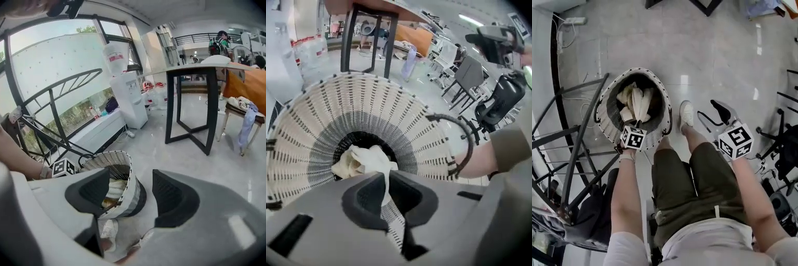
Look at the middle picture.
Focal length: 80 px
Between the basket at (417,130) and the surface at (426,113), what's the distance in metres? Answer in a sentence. The estimated distance from the surface at (426,113) to the basket at (417,130) is 0.065 metres.
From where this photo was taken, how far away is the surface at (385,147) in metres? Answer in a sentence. From the lens, the surface at (385,147) is about 0.418 metres away.
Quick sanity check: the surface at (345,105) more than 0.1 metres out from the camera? yes
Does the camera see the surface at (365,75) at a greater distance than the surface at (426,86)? no
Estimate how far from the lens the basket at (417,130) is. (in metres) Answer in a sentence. The basket at (417,130) is at a depth of 0.243 metres.
